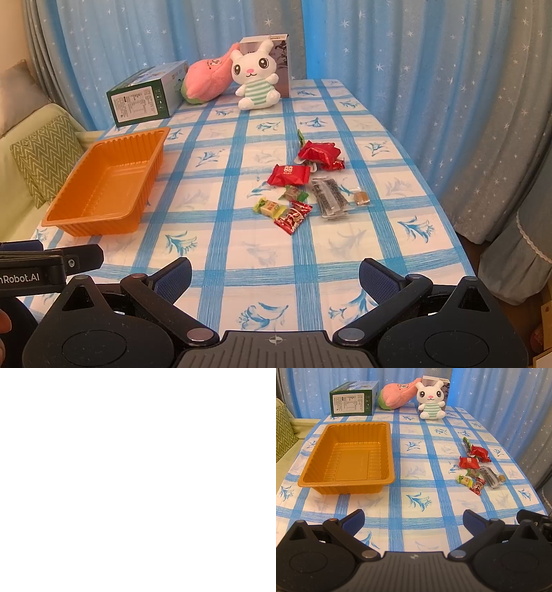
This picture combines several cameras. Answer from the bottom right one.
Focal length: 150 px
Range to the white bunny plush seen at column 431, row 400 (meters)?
0.597

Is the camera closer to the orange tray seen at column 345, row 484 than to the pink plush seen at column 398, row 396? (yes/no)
yes

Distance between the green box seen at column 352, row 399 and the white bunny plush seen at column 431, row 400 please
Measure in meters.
0.353

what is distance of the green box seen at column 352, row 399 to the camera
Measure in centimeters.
56.3

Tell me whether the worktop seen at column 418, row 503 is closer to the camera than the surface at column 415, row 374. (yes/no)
yes

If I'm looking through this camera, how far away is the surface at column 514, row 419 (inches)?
34.1

